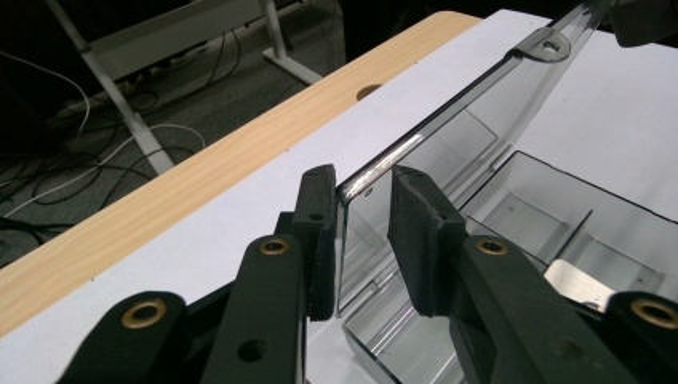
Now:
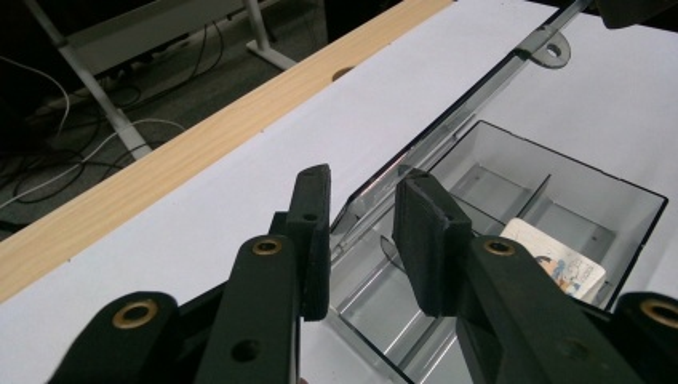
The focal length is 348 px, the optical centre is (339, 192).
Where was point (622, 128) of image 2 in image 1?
[665, 160]
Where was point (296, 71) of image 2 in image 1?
[320, 87]
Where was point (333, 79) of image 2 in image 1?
[358, 97]
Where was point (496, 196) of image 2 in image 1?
[532, 229]
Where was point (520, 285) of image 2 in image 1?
on the gripper
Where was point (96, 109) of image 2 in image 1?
[115, 113]
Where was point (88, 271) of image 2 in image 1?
[111, 292]
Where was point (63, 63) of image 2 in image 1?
[85, 68]
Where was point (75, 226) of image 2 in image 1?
[98, 242]
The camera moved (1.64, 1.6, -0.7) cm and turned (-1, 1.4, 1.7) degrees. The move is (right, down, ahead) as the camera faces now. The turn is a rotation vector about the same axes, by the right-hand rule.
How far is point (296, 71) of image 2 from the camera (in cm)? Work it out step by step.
Match in image 1: (320, 87)
Lens distortion: small
Without the rotation = (320, 87) rotated by (1, -1.4, -1.7) degrees = (308, 81)
Shift in x = 308 - 296 = 12 px
Pixels from centre = 308 - 339 = -31 px
Depth = (focal length · move right - pixels from centre · move ahead) / shift = (348 · 1.64 - (-31) · (-0.7)) / 12 = (570.72 - 21.7) / 12 = 549.02 / 12 = 45.8 cm
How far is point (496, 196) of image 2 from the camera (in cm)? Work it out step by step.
Match in image 1: (532, 229)
Lens distortion: small
Without the rotation = (532, 229) rotated by (1, -1.4, -1.7) degrees = (522, 217)
Shift in x = 522 - 496 = 26 px
Pixels from centre = 522 - 339 = 183 px
Depth = (focal length · move right - pixels from centre · move ahead) / shift = (348 · 1.64 - 183 · (-0.7)) / 26 = (570.72 - (-128.1)) / 26 = 698.82 / 26 = 26.9 cm
